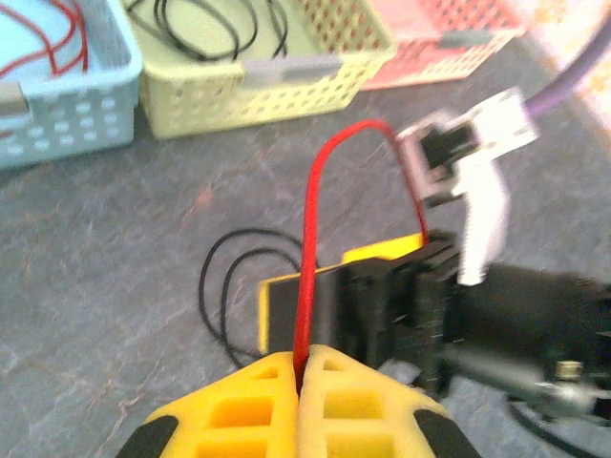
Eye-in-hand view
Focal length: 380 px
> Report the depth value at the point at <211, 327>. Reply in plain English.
The z-distance from the camera to the point at <211, 327> is 25.6 cm.
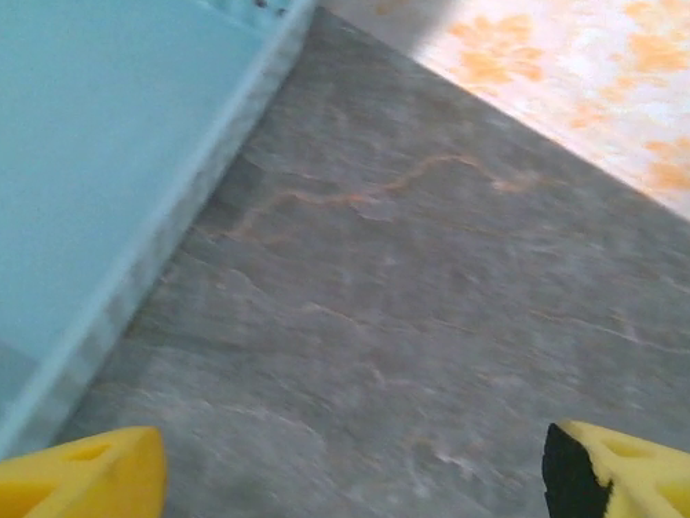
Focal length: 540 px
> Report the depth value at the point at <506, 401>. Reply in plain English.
The z-distance from the camera to the point at <506, 401> is 28.0 cm.
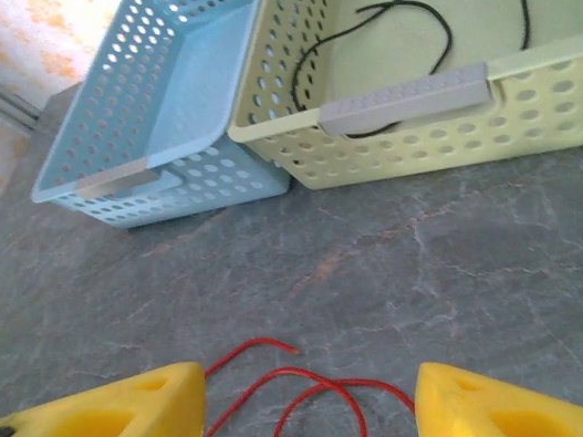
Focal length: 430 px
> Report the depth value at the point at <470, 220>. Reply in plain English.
The z-distance from the camera to the point at <470, 220> is 23.7 cm.
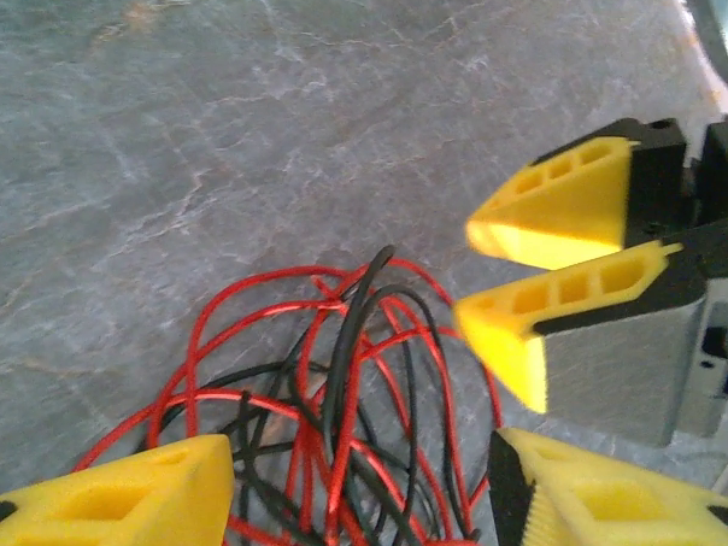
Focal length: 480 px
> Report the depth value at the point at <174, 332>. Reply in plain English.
The z-distance from the camera to the point at <174, 332> is 17.1 cm.
